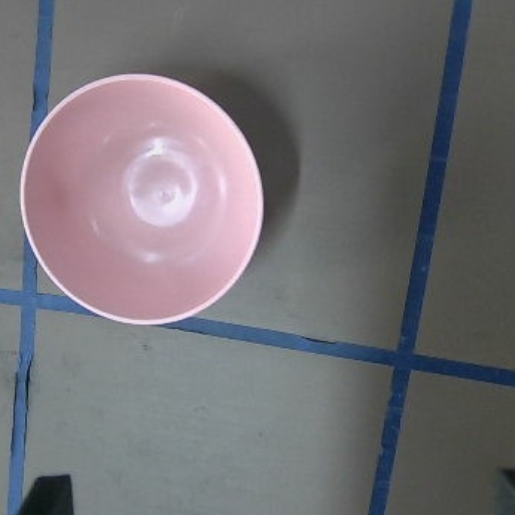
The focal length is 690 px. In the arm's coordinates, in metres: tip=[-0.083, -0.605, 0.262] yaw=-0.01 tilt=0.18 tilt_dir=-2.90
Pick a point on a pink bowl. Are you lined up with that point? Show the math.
Pink bowl: at (142, 194)
Where the gripper would land: (319, 272)
Gap right in the image: about -0.106 m
Gap up in the image: about 0.048 m
Image right, in the arm's axes = (cos(yaw), sin(yaw)) = (cos(-0.01), sin(-0.01)) = (1.000, -0.010)
Image up, in the arm's axes = (-sin(yaw), cos(yaw)) = (0.010, 1.000)
Move = gap right * image right + gap up * image up = -0.106 * (1.000, -0.010) + 0.048 * (0.010, 1.000) = (-0.106, 0.049) m
Target = tip + move = (-0.083, -0.605) + (-0.106, 0.049) = (-0.189, -0.556) m
Distance to move = sqrt((-0.106)^2 + 0.049^2) = 0.117 m
Lined up (within 0.02 m)? 0.117 >= 0.02, so no
